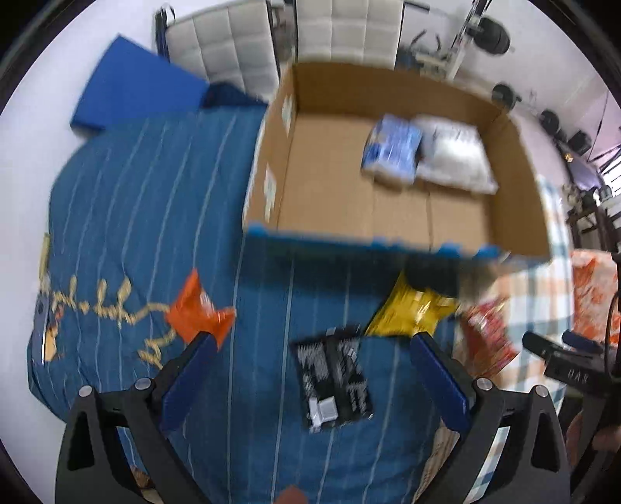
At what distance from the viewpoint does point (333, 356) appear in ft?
0.90

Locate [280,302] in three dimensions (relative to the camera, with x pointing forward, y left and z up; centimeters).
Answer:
(29.0, 3.8, -4.7)

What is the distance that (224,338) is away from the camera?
27.7cm

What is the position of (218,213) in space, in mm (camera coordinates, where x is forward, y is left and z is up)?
(315, 131, 72)

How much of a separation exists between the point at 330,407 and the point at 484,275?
0.29 m

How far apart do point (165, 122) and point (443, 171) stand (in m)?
0.51

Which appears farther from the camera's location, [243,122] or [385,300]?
[243,122]

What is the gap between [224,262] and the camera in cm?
30.1

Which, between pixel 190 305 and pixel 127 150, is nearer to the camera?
pixel 190 305

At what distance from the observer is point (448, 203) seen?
1.039ft

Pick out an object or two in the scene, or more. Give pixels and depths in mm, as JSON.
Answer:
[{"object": "cardboard box", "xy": [388, 216], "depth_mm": 315}, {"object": "blue striped cover", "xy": [155, 186], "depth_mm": 325}, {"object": "light blue pack", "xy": [392, 153], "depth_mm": 293}, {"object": "white pouch", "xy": [454, 159], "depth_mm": 249}]

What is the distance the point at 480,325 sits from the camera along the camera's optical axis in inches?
9.74

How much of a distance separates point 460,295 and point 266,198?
0.934 ft

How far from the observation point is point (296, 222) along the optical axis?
31.3cm

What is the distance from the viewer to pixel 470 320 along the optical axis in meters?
0.26

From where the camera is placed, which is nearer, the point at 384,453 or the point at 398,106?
the point at 384,453

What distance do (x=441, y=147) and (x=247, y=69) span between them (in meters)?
0.78

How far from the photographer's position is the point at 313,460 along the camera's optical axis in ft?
0.80
